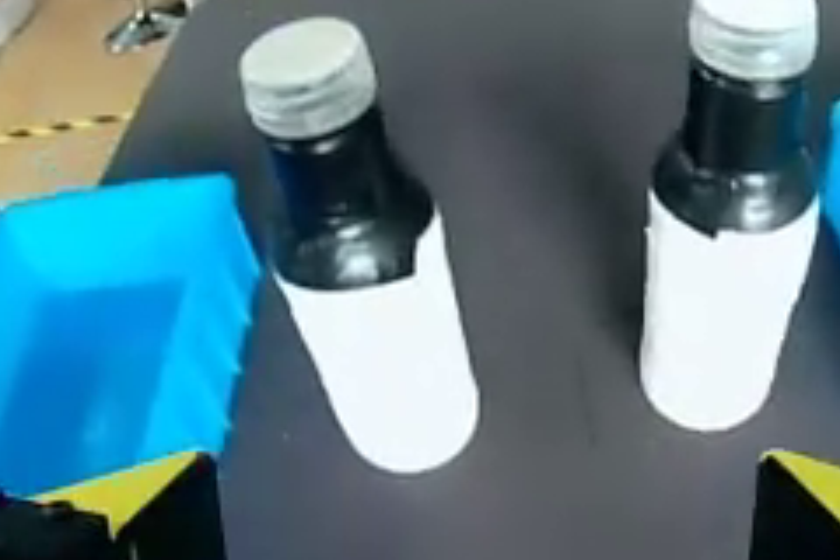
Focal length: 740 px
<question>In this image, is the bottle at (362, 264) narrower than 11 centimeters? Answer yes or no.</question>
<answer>Yes.</answer>
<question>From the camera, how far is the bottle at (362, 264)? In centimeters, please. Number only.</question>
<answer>23.3</answer>
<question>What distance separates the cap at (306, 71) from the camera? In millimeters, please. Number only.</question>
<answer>200</answer>
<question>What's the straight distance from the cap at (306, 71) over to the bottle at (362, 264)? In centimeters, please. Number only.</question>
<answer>6.6</answer>
